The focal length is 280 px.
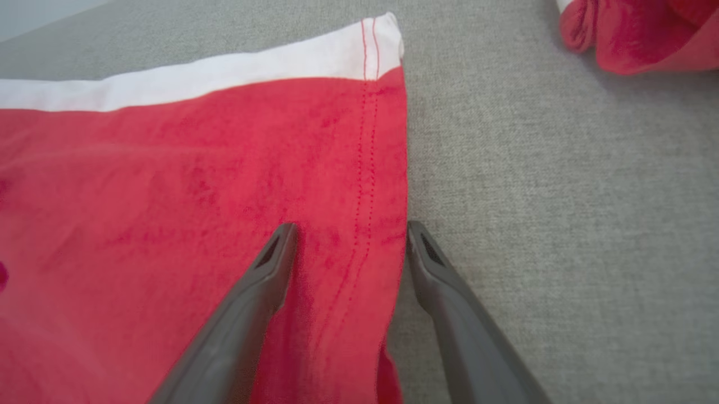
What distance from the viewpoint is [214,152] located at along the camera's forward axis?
137mm

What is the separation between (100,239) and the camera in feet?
0.435

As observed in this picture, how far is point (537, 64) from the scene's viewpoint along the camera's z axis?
0.119 metres

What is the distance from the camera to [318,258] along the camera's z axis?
108 mm

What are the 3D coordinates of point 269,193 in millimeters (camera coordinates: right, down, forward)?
(-41, -13, 123)

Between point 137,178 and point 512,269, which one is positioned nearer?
point 512,269

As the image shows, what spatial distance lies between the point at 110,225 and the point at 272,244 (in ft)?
0.330

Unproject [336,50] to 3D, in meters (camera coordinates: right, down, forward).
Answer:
(-0.013, -0.090, 0.143)

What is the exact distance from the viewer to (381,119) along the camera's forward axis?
4.83 inches

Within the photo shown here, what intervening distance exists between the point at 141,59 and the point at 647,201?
292mm

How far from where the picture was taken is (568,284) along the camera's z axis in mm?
87

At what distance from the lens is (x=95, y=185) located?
143 mm

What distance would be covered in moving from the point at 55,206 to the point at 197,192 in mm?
92

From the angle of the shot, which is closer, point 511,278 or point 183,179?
point 511,278

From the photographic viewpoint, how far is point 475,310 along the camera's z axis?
0.071 metres

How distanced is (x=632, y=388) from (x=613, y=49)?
117 millimetres

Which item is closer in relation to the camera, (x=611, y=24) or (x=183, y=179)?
(x=611, y=24)
